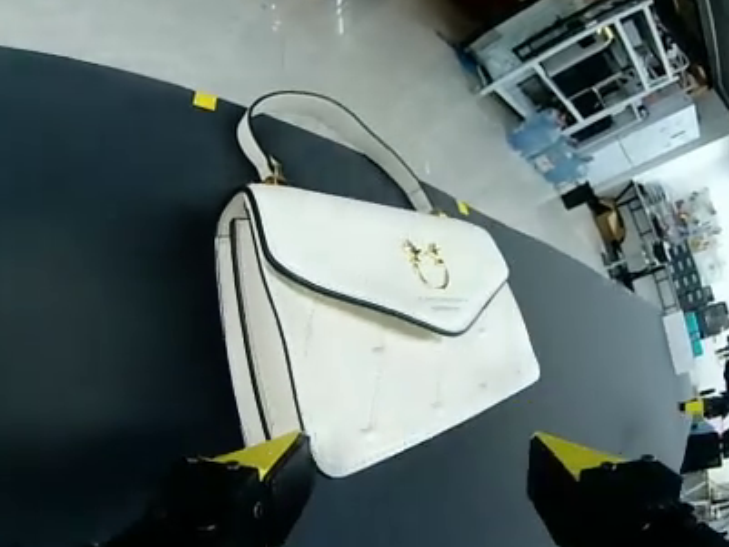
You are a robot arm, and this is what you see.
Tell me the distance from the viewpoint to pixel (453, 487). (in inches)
Pixel (453, 487) sits about 9.7 in away.
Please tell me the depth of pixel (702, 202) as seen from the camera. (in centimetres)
About 429.2 cm from the camera.
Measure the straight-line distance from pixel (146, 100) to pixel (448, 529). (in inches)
roughly 14.2 in
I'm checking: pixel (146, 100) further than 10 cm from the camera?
yes
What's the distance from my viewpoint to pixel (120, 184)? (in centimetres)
17.9 cm.
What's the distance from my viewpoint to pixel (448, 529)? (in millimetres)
About 228 mm from the camera.
